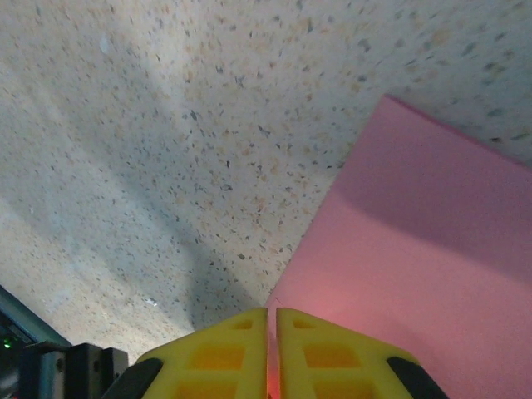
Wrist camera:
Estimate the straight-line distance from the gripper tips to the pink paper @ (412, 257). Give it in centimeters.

6.2

